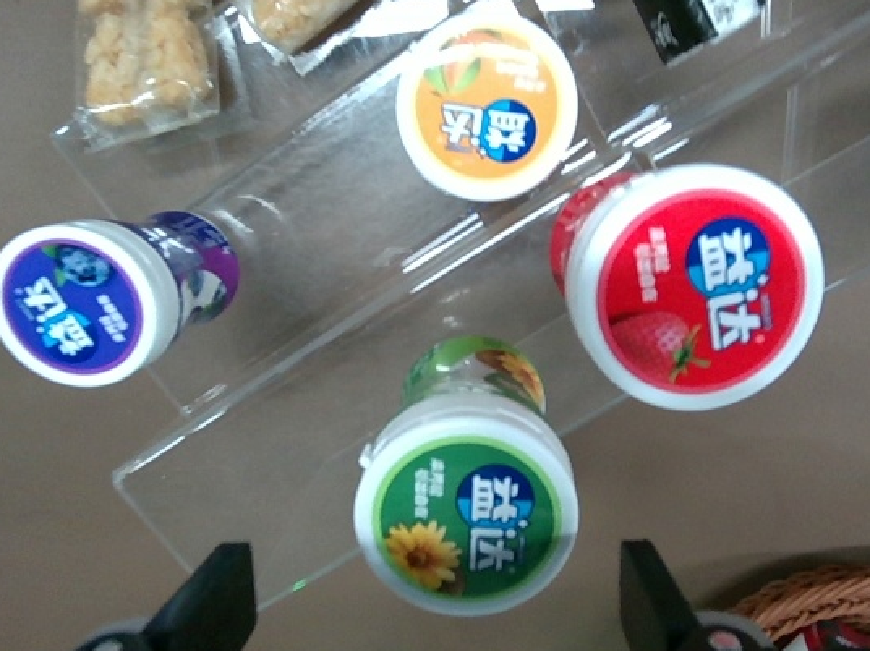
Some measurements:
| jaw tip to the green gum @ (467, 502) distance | 16 mm. |
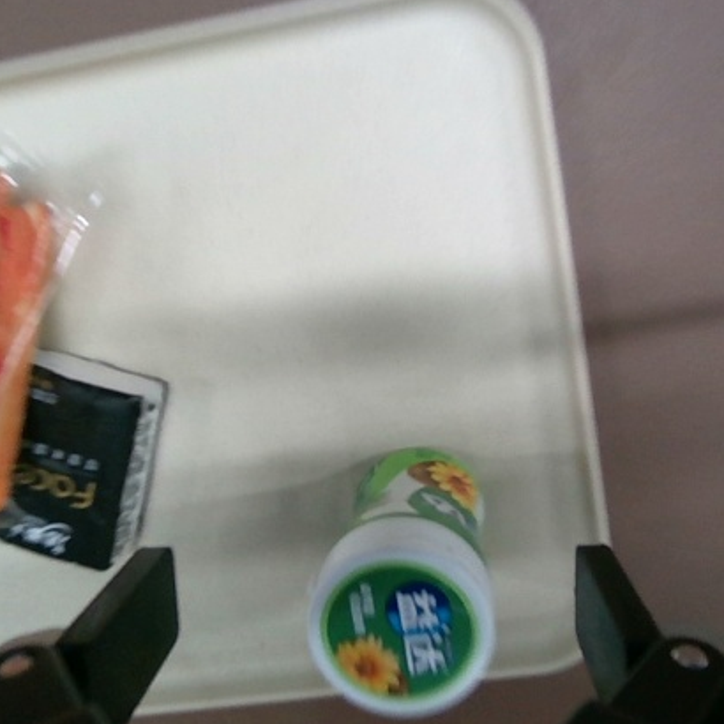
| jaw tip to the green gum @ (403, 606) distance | 42 mm. |
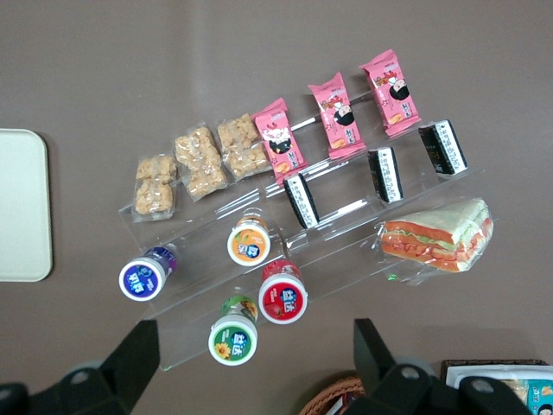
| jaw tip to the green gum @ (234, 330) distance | 240 mm. |
